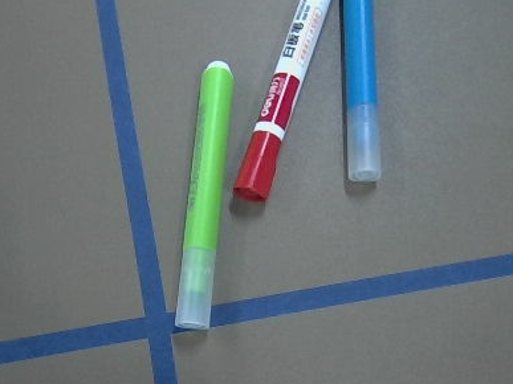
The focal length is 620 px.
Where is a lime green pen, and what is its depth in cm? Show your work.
Position in the image: (218, 81)
Edge pixels: (191, 329), (219, 61)
Size in the image = sqrt((219 - 191)^2 + (329 - 61)^2) = 269 px
Actual size ≈ 13.3 cm
Distance from the camera = focal length * actual size / size in the image = 620 * 13.3 / 269 = 30.7 cm
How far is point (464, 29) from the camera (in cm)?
32.2
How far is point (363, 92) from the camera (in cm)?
29.8
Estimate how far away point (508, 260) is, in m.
0.289
